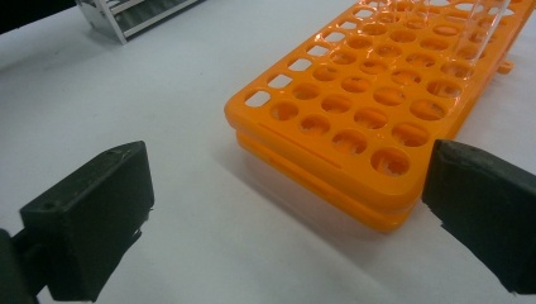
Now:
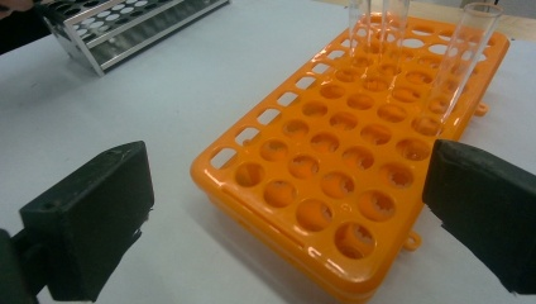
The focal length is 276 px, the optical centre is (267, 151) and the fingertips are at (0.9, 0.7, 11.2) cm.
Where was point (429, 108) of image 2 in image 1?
[458, 55]
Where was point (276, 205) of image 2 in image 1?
[311, 135]
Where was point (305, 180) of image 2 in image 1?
[338, 114]
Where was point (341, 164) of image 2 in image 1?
[373, 101]
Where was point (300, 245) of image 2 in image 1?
[336, 166]
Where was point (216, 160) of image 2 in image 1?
[251, 100]
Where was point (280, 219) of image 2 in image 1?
[315, 146]
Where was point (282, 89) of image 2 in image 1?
[311, 42]
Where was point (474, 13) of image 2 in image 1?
out of view
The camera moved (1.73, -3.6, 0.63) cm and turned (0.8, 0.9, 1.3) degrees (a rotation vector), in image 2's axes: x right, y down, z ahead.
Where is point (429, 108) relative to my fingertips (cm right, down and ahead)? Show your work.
Same point in image 1: (458, 55)
Lens distortion: small
Without the rotation = (458, 55) rotated by (-0.8, -0.9, -1.3) degrees = (449, 56)
Parallax in y = 56 - 108 = -52 px
Pixels from centre = 56 - 151 = -95 px
Depth = (focal length · move down - pixels from centre · move ahead) / parallax = (276 · (-3.6) - (-95) · 0.63) / (-52) = (-993.6 - (-59.85)) / (-52) = -933.75 / (-52) = 18.0 cm
Right of the camera = (x - centre x) · depth / focal length = (429 - 267) · 18.0 / 276 = 10.6 cm
Down from the camera = (y - centre y) · depth / focal length = (108 - 151) · 18.0 / 276 = -2.8 cm
From the fingertips = (right, down, depth) - fingertips = (10.6, -2.8, 18.0) - (0.9, 0.7, 11.2) = (9.7, -3.5, 6.8) cm
Between the fingers? no
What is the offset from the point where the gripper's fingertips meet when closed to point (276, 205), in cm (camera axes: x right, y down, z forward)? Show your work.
Same point in image 1: (311, 135)
Lens distortion: small
Without the rotation = (311, 135) rotated by (-0.8, -0.9, -1.3) degrees = (306, 138)
Parallax in y = 138 - 205 = -67 px
Pixels from centre = 138 - 151 = -13 px
Depth = (focal length · move down - pixels from centre · move ahead) / parallax = (276 · (-3.6) - (-13) · 0.63) / (-67) = (-993.6 - (-8.19)) / (-67) = -985.41 / (-67) = 14.7 cm
Right of the camera = (x - centre x) · depth / focal length = (276 - 267) · 14.7 / 276 = 0.5 cm
Down from the camera = (y - centre y) · depth / focal length = (205 - 151) · 14.7 / 276 = 2.9 cm
From the fingertips = (right, down, depth) - fingertips = (0.5, 2.9, 14.7) - (0.9, 0.7, 11.2) = (-0.4, 2.2, 3.5) cm
Between the fingers? no
